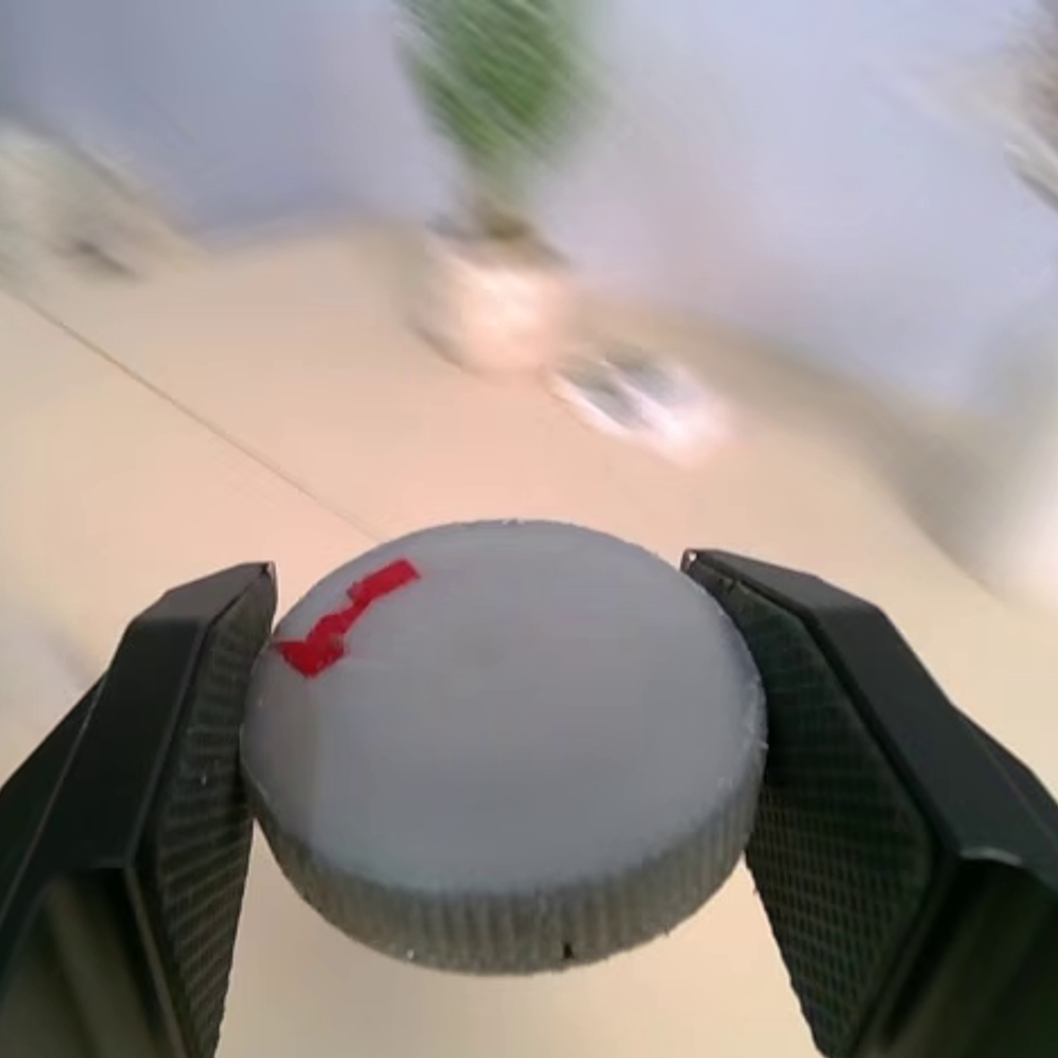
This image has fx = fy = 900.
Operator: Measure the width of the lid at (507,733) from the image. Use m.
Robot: 0.045 m.
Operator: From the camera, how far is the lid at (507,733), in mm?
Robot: 76 mm.
